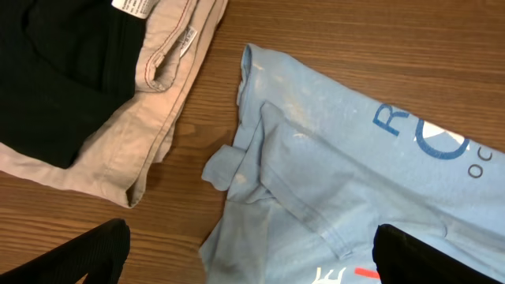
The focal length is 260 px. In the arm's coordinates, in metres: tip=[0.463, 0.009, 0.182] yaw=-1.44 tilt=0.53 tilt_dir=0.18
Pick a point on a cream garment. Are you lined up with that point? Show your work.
Cream garment: at (106, 174)
Going straight down, the gripper lands at: (257, 185)
Offset right in the picture ≈ -0.131 m
Offset up in the picture ≈ 0.014 m
Picture right, in the arm's axes = (cos(yaw), sin(yaw)) = (cos(-1.44), sin(-1.44)) = (0.130, -0.991)
Picture up, in the arm's axes = (-sin(yaw), cos(yaw)) = (0.991, 0.130)
Move = offset right × picture right + offset up × picture up = -0.131 × (0.130, -0.991) + 0.014 × (0.991, 0.130) = (-0.003, 0.132) m
New position = tip + move = (0.463, 0.009) + (-0.003, 0.132) = (0.460, 0.141) m
Distance to move = √((-0.003)² + 0.132²) = 0.132 m
Lined up (within 0.02 m)? 0.132 ≥ 0.02, so no
